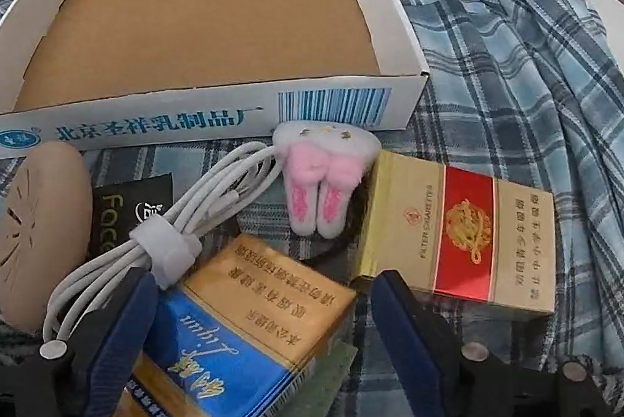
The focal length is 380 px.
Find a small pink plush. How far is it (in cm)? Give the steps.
Location: (328, 157)
Edges: (319, 233), (328, 123)
Span in pixels = sqrt((328 - 319)^2 + (233 - 123)^2) = 110 px
True span: about 4.6 cm
Distance = focal length * true span / span in pixels = 380 * 4.6 / 110 = 15.9 cm
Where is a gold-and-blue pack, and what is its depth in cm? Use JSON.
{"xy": [238, 335], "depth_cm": 10.8}
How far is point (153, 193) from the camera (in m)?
0.15
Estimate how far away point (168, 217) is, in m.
0.13
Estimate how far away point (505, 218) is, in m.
0.13
